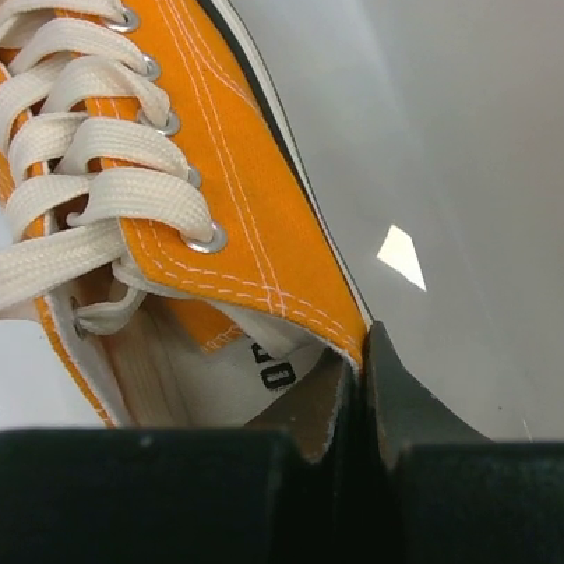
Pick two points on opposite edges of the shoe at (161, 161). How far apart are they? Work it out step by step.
True size ≈ 7.2 cm
Opposite edges: (8, 224), (282, 113)
Apparent size = sqrt((282 - 8)^2 + (224 - 113)^2) = 296 px
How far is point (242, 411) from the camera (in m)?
0.132
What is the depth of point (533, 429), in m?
0.224
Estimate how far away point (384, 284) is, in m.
0.235
